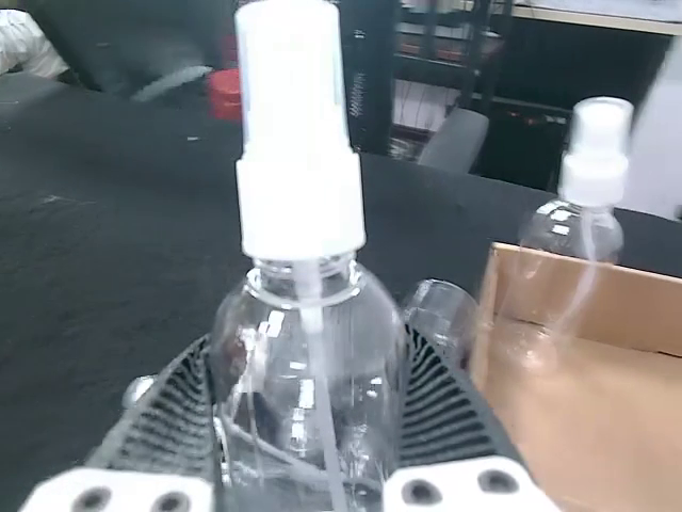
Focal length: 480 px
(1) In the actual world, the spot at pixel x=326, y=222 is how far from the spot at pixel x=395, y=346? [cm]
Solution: roughly 3.5 cm
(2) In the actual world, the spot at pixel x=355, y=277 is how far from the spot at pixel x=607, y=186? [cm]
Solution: roughly 15.9 cm
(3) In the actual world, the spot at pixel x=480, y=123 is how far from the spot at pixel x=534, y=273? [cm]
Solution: roughly 56.4 cm
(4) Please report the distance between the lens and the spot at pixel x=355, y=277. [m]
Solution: roughly 0.104 m
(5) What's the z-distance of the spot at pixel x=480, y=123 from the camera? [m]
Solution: roughly 0.768 m
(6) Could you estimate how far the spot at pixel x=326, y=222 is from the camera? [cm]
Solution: roughly 9.1 cm
